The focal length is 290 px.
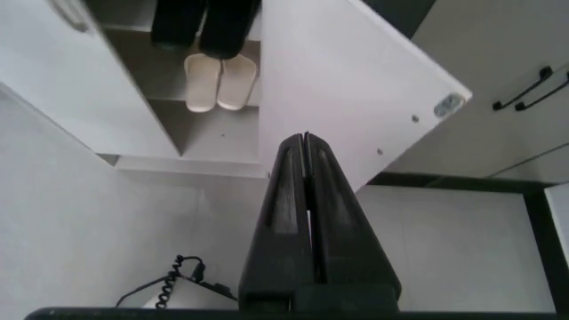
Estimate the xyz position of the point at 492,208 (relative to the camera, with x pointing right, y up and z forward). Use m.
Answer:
(0.818, -0.198, 1.107)

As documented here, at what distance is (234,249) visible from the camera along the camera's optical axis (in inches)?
38.97

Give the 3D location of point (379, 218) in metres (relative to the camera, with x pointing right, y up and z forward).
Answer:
(0.357, -0.223, 1.059)

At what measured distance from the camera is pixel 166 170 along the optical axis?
3.464 ft

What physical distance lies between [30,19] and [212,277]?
0.834m

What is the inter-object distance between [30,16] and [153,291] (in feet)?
2.784

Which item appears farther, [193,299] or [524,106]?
[193,299]

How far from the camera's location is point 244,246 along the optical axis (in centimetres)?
99.1

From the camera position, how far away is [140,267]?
0.964 meters

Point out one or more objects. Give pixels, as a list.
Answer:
- coiled cable (173,276)

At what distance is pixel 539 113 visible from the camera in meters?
0.622

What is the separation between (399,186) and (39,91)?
3.601 feet

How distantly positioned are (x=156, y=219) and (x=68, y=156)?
409 mm

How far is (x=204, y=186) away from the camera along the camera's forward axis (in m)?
1.042

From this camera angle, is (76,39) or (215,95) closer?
(76,39)

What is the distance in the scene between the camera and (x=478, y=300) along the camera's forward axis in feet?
3.328

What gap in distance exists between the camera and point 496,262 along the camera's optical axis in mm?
1055

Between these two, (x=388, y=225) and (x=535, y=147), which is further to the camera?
(x=388, y=225)
